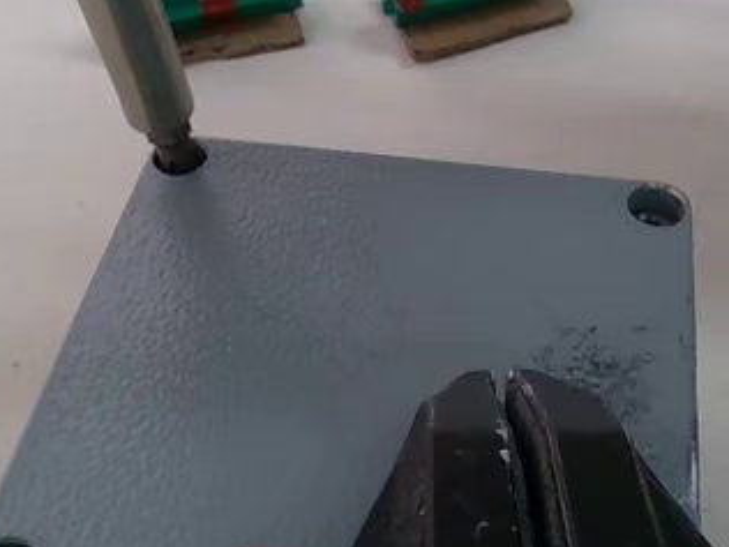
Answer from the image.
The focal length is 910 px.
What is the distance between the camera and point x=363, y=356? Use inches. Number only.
4.2
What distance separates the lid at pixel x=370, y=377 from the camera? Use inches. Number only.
4.2
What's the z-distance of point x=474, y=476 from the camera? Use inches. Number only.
2.9
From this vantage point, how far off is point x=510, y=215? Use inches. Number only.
4.8
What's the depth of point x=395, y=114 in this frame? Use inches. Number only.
8.4
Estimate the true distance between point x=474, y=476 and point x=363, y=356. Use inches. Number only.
1.4
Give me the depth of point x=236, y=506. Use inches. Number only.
3.8
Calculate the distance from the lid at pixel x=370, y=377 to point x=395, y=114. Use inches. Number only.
4.6
